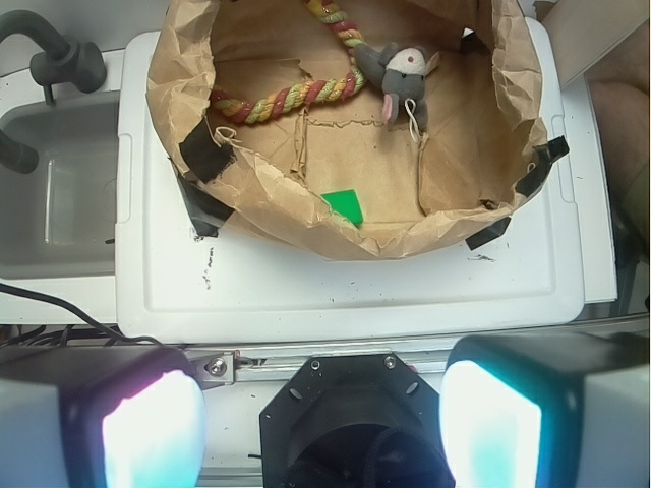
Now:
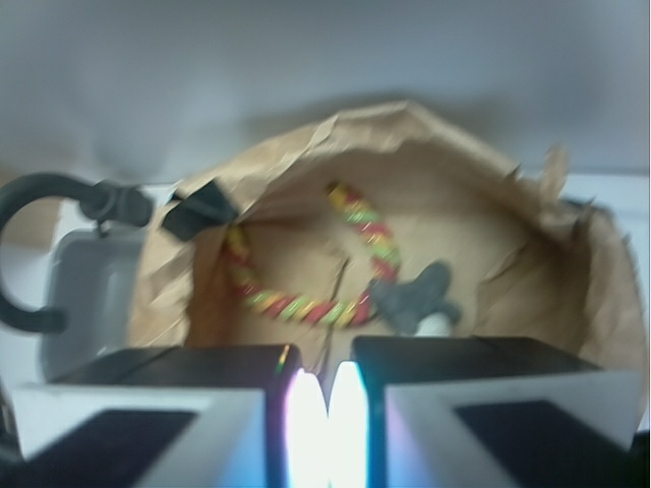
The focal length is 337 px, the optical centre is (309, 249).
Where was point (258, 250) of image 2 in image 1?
[233, 83]
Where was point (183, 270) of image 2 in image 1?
[203, 34]
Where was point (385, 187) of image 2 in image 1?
[341, 12]
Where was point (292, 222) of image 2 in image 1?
[263, 54]
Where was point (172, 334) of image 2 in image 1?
[202, 77]
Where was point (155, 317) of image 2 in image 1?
[185, 65]
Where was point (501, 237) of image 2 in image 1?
[425, 54]
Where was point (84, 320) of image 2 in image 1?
[47, 183]
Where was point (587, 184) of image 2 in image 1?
hidden
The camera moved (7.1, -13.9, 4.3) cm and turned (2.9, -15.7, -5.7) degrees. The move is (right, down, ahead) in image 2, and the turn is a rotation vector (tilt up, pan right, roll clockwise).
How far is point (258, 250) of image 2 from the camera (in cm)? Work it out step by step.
Same point in image 1: (233, 83)
Lens distortion: small
Corrected for the turn = (233, 83) rotated by (-2.9, 15.7, 5.7) degrees = (342, 104)
Disparity in y = 104 − 250 = -146 px
Pixels from centre = 104 − 249 = -145 px
Depth = (focal length × move down − pixels from centre × move ahead) ÷ disparity = (337 × (-13.9) − (-145) × 4.3) ÷ (-146) = (-4684.3 − (-623.5)) ÷ (-146) = -4060.8 ÷ (-146) = 27.8 cm
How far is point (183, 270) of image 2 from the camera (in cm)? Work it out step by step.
Same point in image 1: (203, 34)
Lens distortion: too large to triangulate
Estimated depth ≈ 17.5 cm
